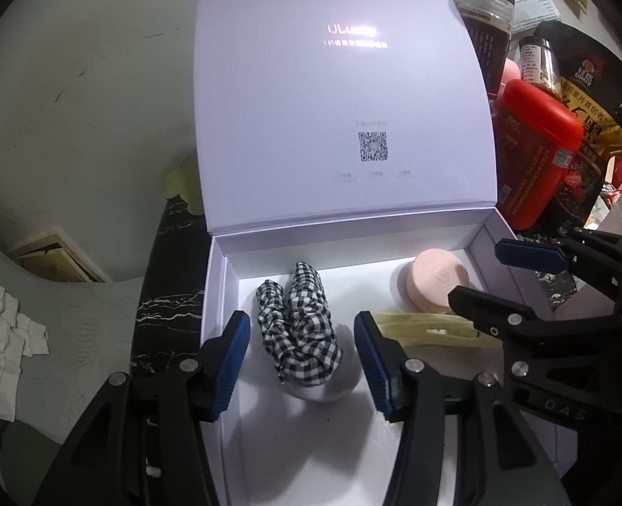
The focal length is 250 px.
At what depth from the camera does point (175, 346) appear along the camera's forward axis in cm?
17.0

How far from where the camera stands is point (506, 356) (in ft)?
0.245

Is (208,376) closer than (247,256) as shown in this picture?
Yes

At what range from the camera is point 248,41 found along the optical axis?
0.121 metres

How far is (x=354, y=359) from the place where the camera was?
0.434 ft

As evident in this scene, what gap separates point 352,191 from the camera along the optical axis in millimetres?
154

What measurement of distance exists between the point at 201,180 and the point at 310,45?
4.55 inches

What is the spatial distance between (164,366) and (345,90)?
0.235m

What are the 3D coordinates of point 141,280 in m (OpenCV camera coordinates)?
(-0.422, 0.071, 0.531)

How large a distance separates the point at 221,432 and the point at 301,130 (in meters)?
0.179

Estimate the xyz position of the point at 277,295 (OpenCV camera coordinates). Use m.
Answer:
(-0.020, 0.026, 0.152)

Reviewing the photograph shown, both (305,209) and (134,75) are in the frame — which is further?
(134,75)

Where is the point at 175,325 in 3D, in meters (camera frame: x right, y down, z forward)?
(-0.110, 0.059, 0.180)

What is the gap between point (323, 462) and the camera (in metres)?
0.120

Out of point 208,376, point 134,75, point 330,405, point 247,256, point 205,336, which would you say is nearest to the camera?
point 208,376

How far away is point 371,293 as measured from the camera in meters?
0.188

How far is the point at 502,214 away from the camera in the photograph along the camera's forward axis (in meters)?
0.217

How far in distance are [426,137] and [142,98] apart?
0.365 meters

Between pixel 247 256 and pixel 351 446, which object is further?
pixel 247 256

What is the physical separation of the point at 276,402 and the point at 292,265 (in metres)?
0.100

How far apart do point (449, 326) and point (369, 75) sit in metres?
0.174

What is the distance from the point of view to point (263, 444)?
5.01 inches

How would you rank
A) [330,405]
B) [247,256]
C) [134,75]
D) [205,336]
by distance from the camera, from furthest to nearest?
[134,75] > [247,256] > [330,405] > [205,336]
